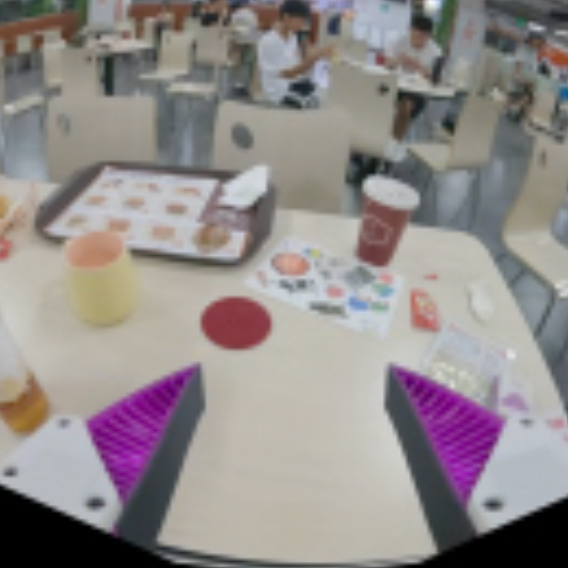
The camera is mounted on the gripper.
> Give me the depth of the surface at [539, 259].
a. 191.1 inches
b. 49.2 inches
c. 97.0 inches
b
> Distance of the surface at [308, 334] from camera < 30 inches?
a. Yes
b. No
a
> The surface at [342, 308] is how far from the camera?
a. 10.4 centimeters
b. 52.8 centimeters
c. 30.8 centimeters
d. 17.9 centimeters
b
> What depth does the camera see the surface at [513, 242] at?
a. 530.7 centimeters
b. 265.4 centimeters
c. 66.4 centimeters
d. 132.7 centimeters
d
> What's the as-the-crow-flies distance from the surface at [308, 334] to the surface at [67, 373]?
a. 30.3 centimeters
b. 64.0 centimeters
a
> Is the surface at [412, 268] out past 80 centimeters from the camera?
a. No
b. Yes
a
